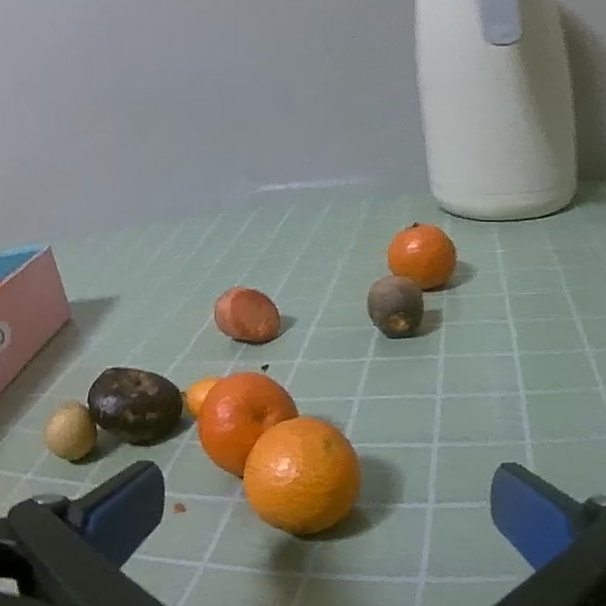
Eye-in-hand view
In real life, the one that is shorter in length out of the reddish fruit @ (247, 316) and the white jug is the reddish fruit.
Horizontal move in the image needed to bring the reddish fruit @ (247, 316) to the mandarin: right.
The horizontal direction the small dark fruit @ (395, 306) must move in the image to reach the small tan fruit @ (71, 431) is left.
With respect to the white jug, the small tan fruit @ (71, 431) is positioned to the left in the frame.
Distance to the camera of the small tan fruit @ (71, 431), compared with the white jug: closer.
Along the image's vertical axis, the reddish fruit @ (247, 316) is displaced from the white jug in this direction: down.
If the robot picked up the large orange @ (303, 477), it would carry it to the small tan fruit @ (71, 431) by moving it to the left in the frame.
Vertical direction in the photo, the small tan fruit @ (71, 431) to the reddish fruit @ (247, 316): up.
